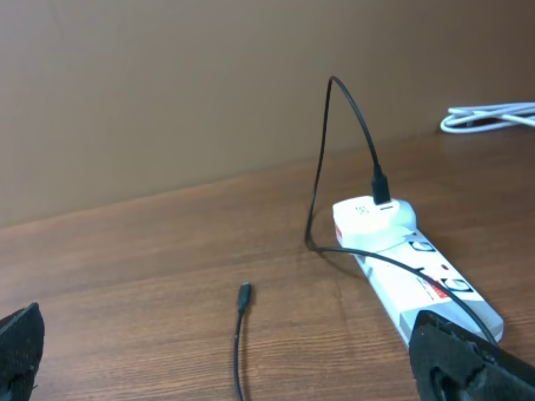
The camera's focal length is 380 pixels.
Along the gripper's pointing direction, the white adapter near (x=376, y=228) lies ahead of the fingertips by 21.7 cm.
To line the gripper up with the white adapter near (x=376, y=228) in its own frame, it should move 12.8 cm to the right and 9.9 cm down.
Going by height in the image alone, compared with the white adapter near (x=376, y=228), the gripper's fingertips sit lower.
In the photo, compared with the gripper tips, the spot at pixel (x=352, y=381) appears lower.
